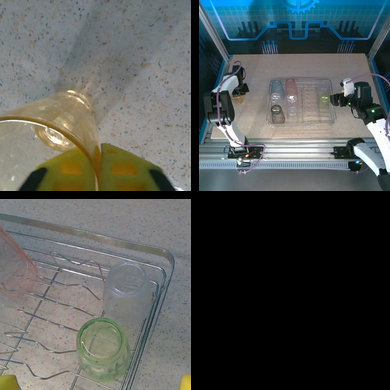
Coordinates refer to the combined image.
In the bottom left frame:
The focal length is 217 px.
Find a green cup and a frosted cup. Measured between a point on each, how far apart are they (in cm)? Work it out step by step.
Green cup: pixel (104, 347), depth ≈ 23.6 cm
Frosted cup: pixel (125, 292), depth ≈ 25.8 cm
Difference across the image ≈ 6.6 cm
Depth difference = 25.8 - 23.6 = 2.2 cm
Distance = √(difference across the image² + depth difference²) = √(6.6² + 2.2²) = 7.0 cm
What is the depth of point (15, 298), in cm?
38.7
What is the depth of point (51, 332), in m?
0.366
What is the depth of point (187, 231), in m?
0.421
